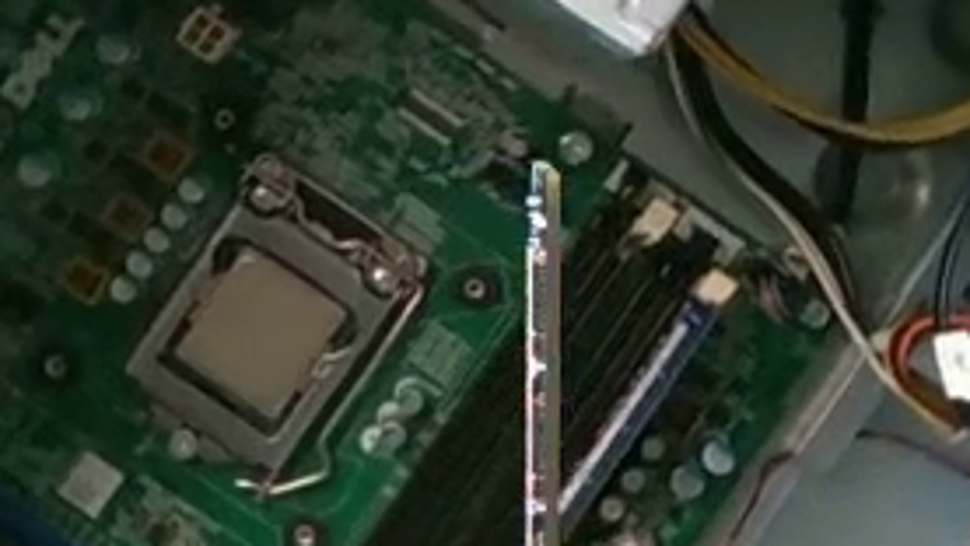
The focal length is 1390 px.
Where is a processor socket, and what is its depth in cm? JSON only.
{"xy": [302, 288], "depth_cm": 33.9}
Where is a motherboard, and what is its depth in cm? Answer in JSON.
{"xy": [92, 449], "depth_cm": 34.5}
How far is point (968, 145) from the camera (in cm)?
35.7
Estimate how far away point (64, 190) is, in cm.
34.4
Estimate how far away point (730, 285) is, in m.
0.327
